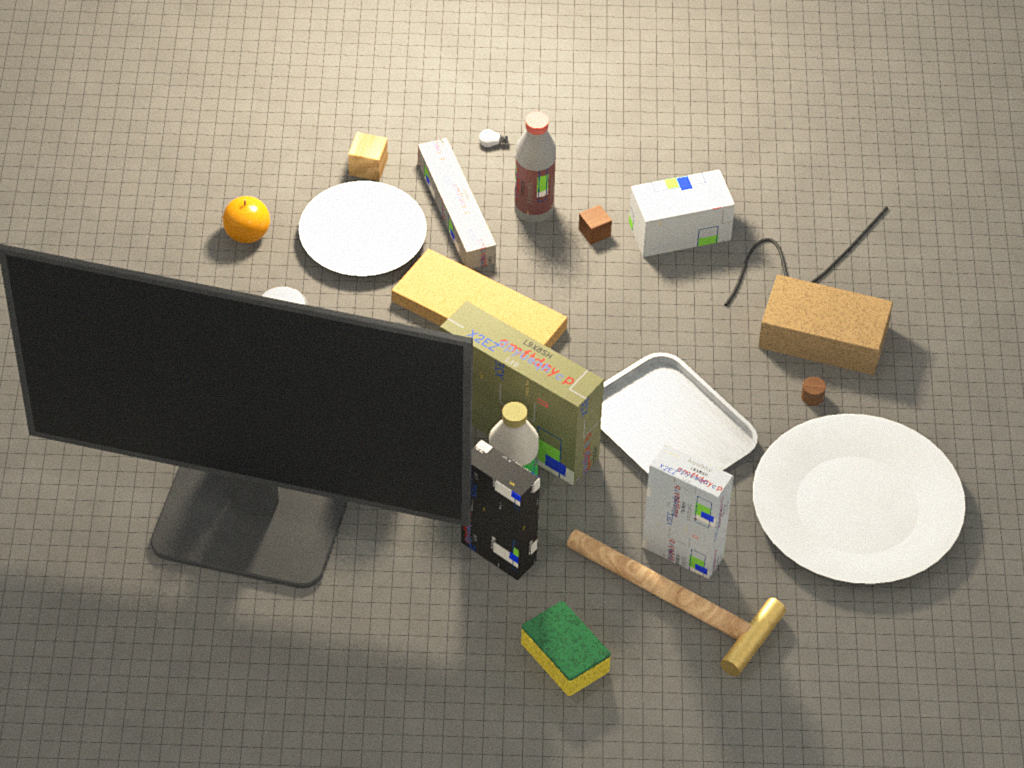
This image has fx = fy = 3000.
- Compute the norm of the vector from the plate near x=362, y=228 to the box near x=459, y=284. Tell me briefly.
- About 0.18 metres apart.
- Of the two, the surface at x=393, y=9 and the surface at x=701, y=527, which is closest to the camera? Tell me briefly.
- The surface at x=701, y=527 is closer.
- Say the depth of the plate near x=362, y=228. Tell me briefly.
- Roughly 4.05 metres.
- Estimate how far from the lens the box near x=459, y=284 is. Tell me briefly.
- Roughly 3.96 metres from the viewpoint.
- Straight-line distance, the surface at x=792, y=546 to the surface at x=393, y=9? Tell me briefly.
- About 1.09 metres, straight-line.
